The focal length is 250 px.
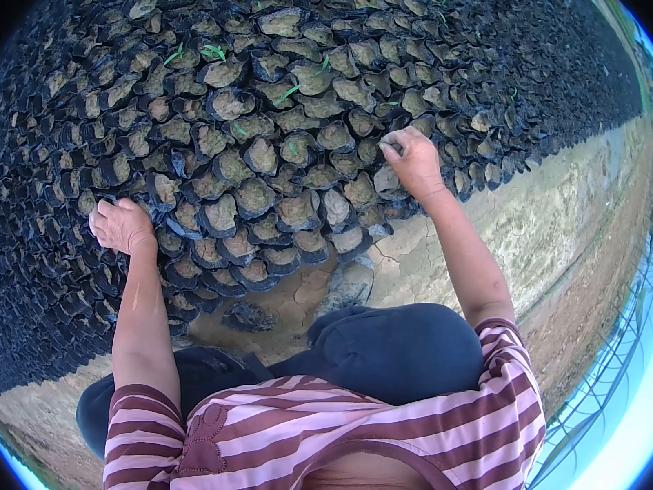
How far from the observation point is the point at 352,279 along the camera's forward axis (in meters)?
0.530

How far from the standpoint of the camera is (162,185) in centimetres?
36.4

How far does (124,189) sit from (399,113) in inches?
20.36

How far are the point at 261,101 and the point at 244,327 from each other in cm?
48.3

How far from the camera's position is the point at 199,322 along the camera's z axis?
1.716 ft

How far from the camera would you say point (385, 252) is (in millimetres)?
575

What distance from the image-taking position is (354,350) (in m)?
0.227

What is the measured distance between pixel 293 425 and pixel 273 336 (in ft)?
1.470

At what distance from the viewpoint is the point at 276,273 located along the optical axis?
0.456m

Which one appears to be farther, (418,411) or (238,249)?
(238,249)

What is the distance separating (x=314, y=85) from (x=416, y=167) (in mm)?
224

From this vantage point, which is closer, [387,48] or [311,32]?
[311,32]

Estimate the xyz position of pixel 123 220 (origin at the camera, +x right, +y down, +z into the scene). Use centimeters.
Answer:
(-35.1, -4.5, 32.8)

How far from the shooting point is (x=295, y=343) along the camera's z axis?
61.0 cm

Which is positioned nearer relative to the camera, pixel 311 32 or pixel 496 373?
pixel 496 373

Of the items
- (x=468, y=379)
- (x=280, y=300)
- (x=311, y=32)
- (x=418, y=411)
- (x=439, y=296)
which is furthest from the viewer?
(x=439, y=296)

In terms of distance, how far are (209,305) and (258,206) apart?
227 mm

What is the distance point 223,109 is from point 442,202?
38.4cm

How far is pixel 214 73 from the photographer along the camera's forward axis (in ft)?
1.040

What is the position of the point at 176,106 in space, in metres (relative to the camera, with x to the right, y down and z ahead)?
(-0.249, -0.230, 0.314)

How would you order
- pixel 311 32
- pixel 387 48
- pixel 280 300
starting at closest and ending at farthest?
pixel 311 32 < pixel 387 48 < pixel 280 300

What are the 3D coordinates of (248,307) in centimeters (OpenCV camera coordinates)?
(-17.3, 13.8, 52.5)

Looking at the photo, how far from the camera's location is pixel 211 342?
1.816ft
